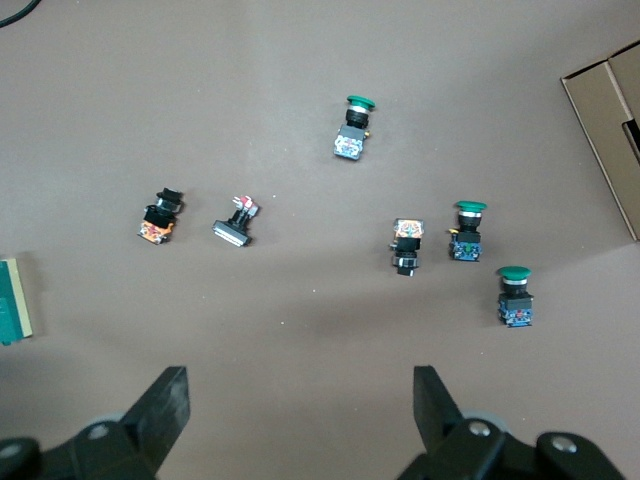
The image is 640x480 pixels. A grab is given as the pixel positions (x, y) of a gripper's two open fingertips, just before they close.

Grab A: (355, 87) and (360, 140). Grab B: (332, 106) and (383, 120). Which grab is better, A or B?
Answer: B

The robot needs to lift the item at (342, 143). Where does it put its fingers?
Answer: [[334, 124], [376, 135]]

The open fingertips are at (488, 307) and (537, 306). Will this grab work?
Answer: Yes

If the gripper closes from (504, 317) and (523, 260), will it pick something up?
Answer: No

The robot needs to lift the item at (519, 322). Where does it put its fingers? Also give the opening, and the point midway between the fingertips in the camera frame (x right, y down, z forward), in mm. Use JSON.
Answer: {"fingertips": [[492, 296], [534, 294]], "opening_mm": 58, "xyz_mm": [266, 75, 536]}

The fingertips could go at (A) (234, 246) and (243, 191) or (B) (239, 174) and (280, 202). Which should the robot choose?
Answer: A

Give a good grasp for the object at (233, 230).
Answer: [[218, 213], [258, 239]]

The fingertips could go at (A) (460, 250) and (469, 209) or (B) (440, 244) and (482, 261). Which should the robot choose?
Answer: B

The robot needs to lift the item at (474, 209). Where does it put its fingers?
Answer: [[441, 228], [483, 232]]

